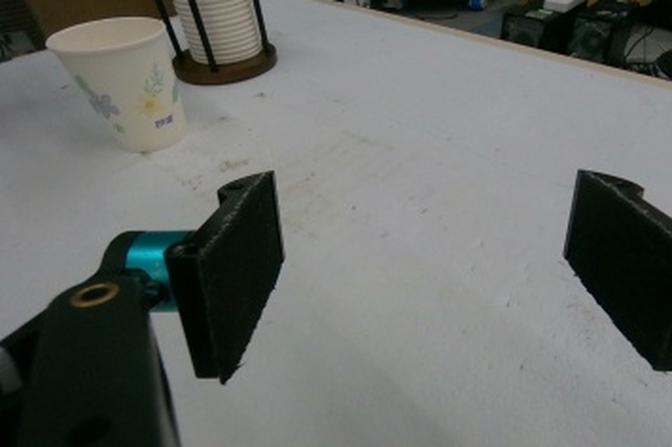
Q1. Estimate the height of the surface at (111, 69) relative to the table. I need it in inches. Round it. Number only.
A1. 3

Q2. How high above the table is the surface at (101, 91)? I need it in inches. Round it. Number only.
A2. 2

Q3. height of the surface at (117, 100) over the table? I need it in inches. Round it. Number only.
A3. 2

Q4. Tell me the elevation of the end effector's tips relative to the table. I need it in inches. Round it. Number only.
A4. 4

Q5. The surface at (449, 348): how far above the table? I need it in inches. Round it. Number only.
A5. 0

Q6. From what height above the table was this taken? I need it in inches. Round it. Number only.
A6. 7

